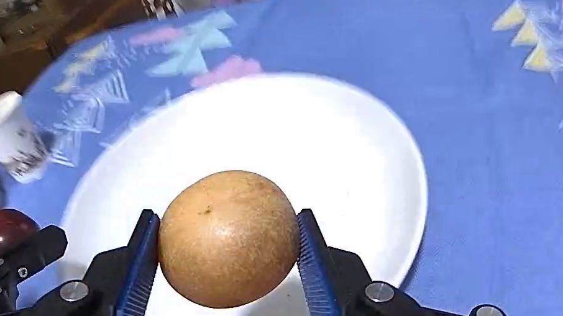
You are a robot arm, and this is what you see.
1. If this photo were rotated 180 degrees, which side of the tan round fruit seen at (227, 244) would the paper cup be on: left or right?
right
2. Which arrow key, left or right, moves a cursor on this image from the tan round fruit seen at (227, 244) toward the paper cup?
left
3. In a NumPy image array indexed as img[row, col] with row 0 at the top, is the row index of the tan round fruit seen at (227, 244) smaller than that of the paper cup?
no
